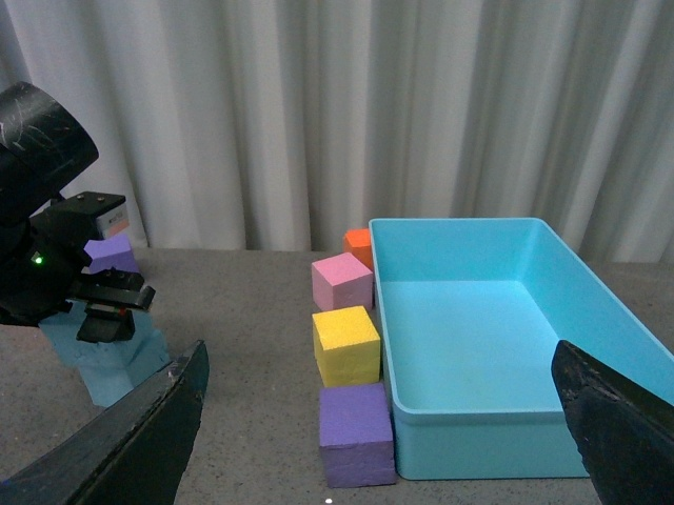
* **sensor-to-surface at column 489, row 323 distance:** 53.9 centimeters
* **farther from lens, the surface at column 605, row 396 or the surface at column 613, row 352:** The surface at column 613, row 352
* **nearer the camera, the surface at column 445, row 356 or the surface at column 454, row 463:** The surface at column 454, row 463
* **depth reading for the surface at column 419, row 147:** 66.9 centimeters
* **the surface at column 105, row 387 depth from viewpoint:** 41.2 centimeters
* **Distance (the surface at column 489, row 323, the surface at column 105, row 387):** 44.5 centimeters
